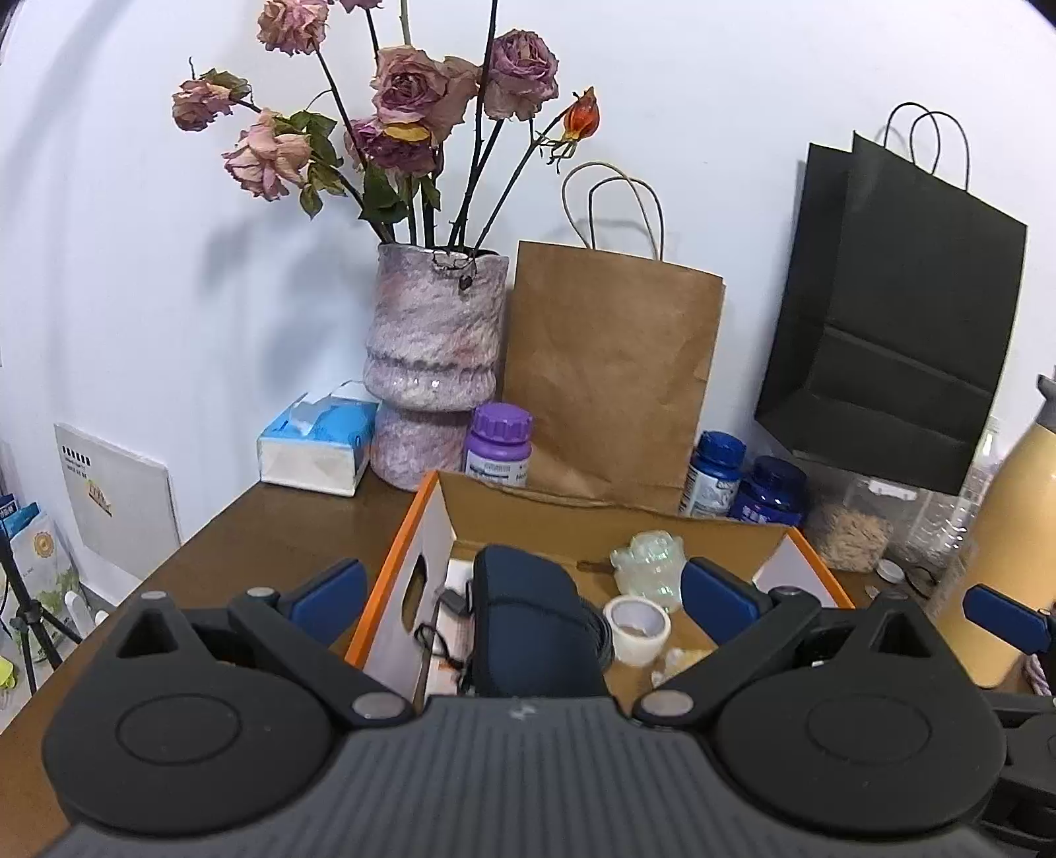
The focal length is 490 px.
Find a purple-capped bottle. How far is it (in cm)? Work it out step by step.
Pixel: (500, 430)
Opposite edges: (466, 437), (531, 448)
Size in pixels = sqrt((531 - 466)^2 + (448 - 437)^2) = 66 px
Actual size ≈ 6.1 cm
Distance from the camera = focal length * actual size / size in pixels = 490 * 6.1 / 66 = 45.3 cm
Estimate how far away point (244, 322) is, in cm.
57.1
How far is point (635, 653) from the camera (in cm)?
30.8
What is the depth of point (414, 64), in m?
0.25
